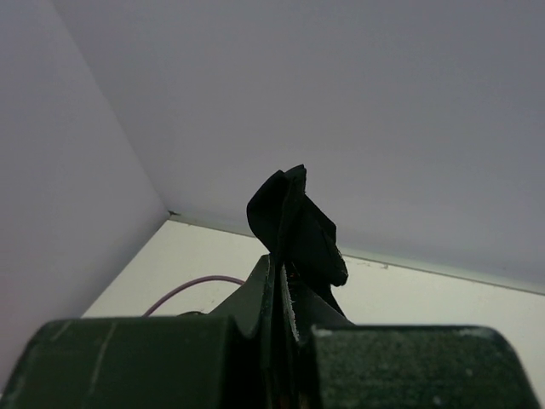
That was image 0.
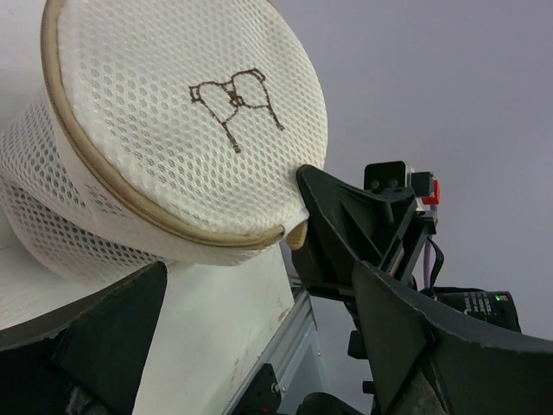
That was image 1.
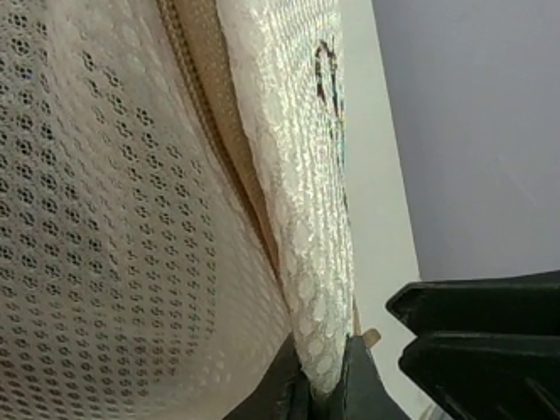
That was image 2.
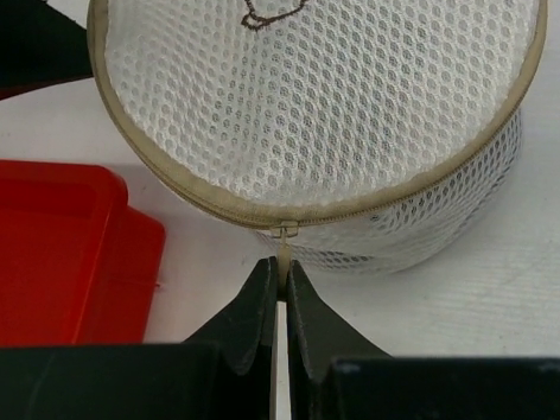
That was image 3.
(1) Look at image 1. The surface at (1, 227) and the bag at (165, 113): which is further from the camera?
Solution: The surface at (1, 227)
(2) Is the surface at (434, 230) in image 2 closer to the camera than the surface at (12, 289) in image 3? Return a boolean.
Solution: False
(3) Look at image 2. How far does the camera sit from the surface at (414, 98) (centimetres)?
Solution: About 60.7 cm
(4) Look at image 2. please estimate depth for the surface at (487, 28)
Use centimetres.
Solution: About 56.0 cm
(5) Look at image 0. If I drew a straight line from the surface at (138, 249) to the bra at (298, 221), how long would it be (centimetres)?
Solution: About 96.2 cm
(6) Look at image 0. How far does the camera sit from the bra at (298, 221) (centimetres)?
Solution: About 13.3 cm
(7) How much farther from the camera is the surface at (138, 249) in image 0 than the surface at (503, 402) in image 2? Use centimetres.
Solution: 80.2 cm
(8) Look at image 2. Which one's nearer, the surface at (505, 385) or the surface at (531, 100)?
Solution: The surface at (505, 385)
